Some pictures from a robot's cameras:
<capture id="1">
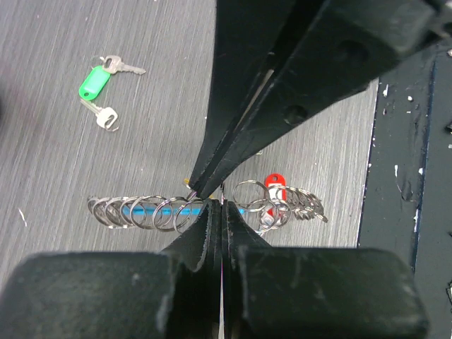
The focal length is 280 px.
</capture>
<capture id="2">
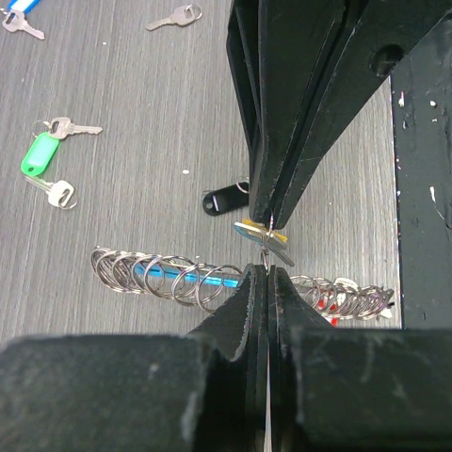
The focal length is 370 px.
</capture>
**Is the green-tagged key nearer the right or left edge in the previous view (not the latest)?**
Left

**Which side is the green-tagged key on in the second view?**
Left

